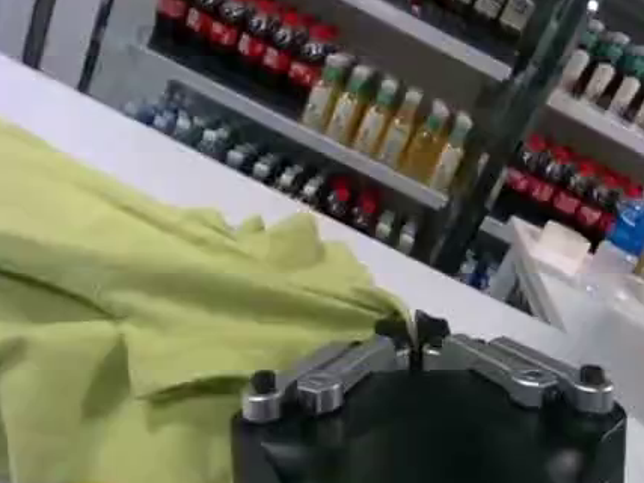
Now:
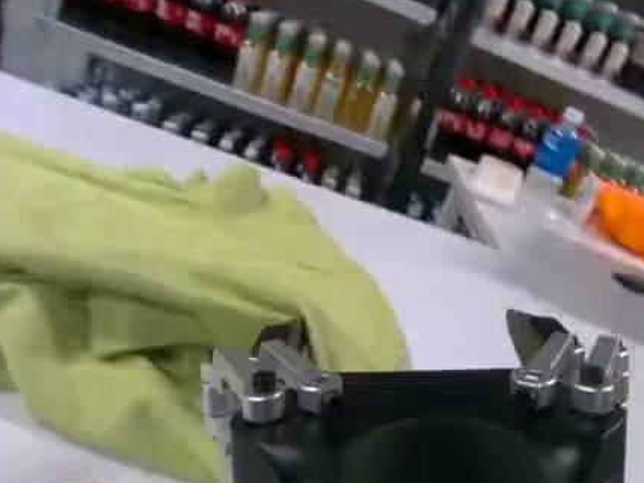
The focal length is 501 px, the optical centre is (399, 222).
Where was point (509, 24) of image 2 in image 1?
[587, 88]
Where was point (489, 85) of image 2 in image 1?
[560, 147]
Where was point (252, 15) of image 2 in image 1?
[328, 57]
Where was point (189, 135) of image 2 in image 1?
[251, 168]
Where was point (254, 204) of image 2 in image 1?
[308, 260]
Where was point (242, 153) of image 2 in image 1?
[300, 190]
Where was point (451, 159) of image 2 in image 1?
[514, 220]
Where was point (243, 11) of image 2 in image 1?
[320, 52]
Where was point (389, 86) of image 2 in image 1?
[456, 138]
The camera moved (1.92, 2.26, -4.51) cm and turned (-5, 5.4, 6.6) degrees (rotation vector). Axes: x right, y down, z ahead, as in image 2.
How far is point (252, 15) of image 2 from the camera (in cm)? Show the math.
In image 1: (328, 57)
Lens distortion: small
Corrected for the turn = (328, 57) rotated by (5, -5.4, -6.6) degrees = (254, 16)
Parallax in x = 254 - 252 = 2 px, too small to triangulate
Depth by eye: about 124.1 cm
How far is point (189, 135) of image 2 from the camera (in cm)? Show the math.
In image 1: (251, 168)
Lens distortion: small
Corrected for the turn = (251, 168) rotated by (5, -5.4, -6.6) degrees = (188, 142)
Parallax in y = 142 - 135 = 7 px, too small to triangulate
Depth by eye: about 134.6 cm
